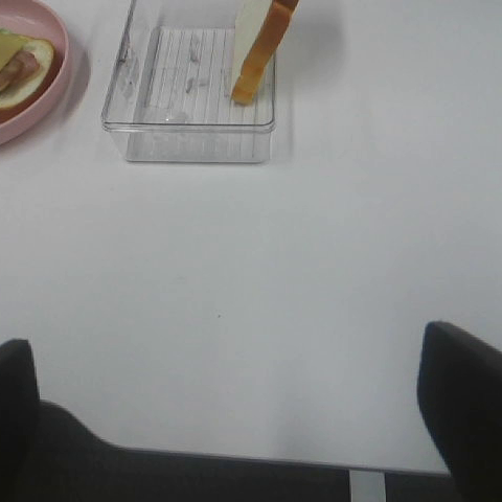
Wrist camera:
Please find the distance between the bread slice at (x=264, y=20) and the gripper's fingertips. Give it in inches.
12.7
